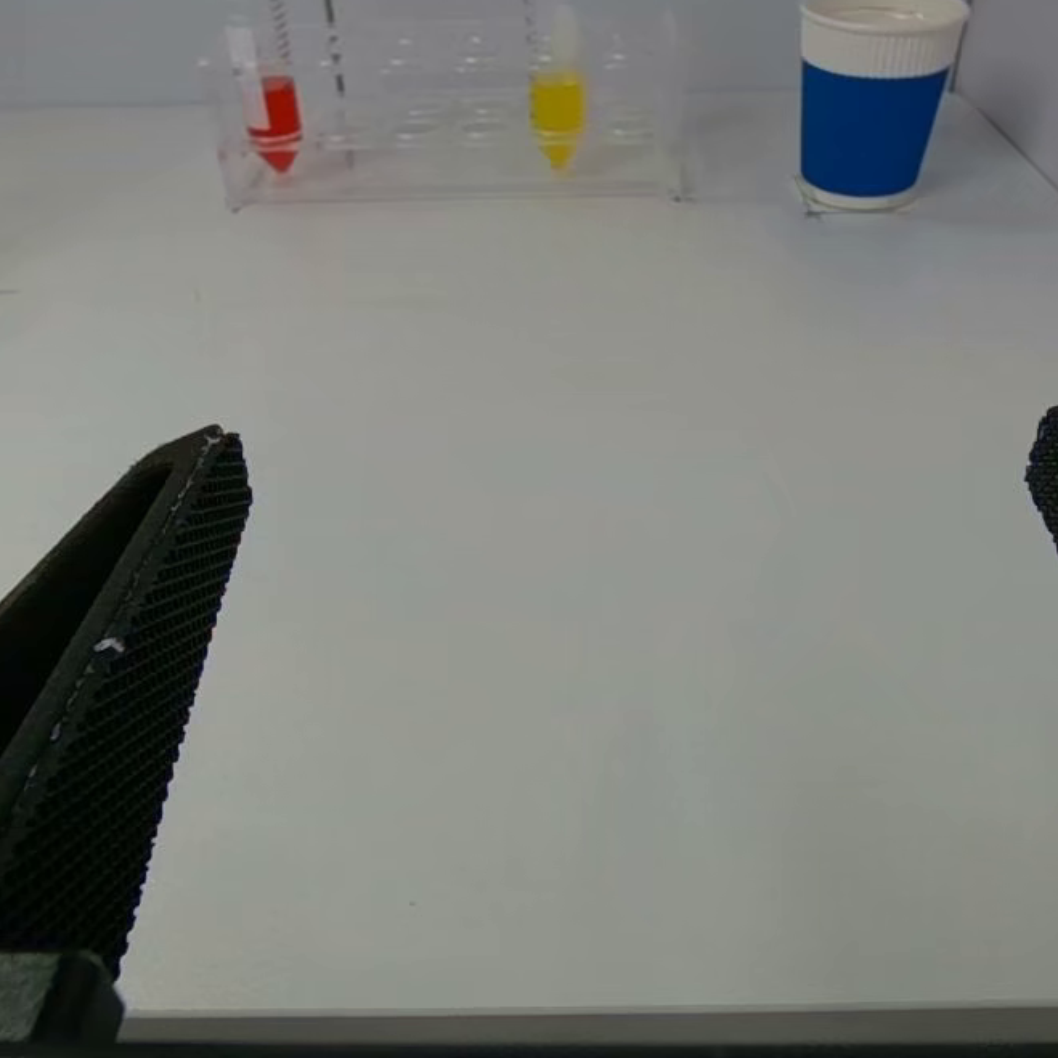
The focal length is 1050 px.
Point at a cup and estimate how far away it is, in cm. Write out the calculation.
Pixel: (882, 32)
Opposite edges: (802, 97), (940, 98)
Size in pixels = √((940 - 802)² + (98 - 97)²) = 138 px
Actual size ≈ 6.3 cm
Depth = focal length · actual size / size in pixels = 1050 · 6.3 / 138 = 47.9 cm
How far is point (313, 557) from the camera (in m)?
0.329
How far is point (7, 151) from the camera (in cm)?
62.4
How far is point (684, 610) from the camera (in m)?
0.307
